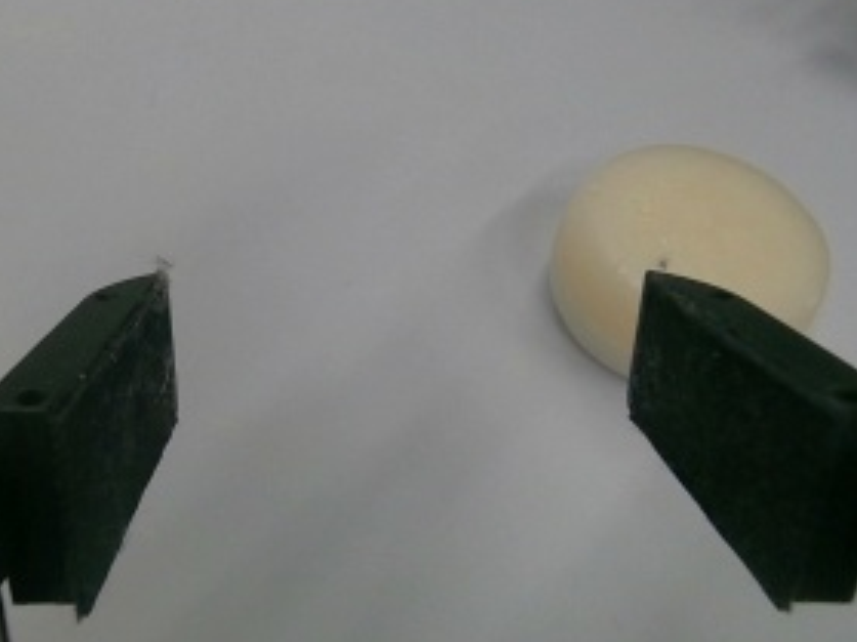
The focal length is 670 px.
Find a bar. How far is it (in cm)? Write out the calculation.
Location: (692, 256)
Edge pixels: (548, 283), (813, 217)
Span in pixels = sqrt((813 - 548)**2 + (283 - 217)**2) = 273 px
Physical span ~ 7.0 cm
Depth = focal length * physical span / span in pixels = 670 * 7.0 / 273 = 17.2 cm
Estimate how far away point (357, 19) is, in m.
0.278
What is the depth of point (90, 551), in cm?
7.2
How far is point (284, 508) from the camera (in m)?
0.164
